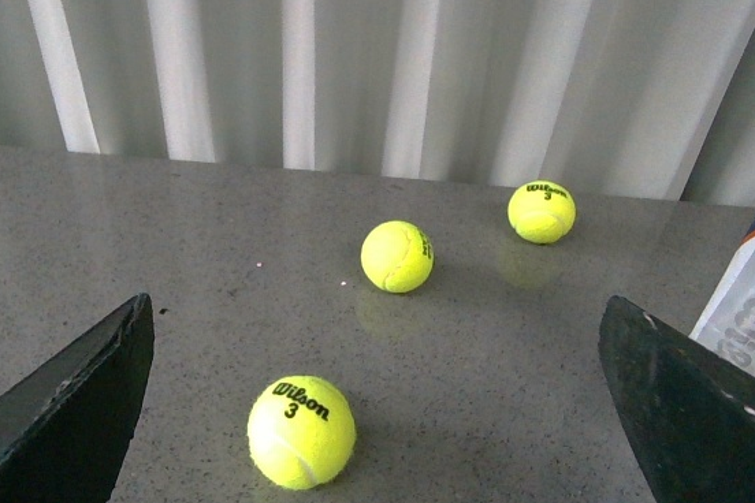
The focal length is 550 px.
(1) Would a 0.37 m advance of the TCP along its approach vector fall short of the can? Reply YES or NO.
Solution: NO
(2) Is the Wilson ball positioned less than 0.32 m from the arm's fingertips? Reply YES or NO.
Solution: YES
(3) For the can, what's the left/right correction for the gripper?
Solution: 0.23 m right
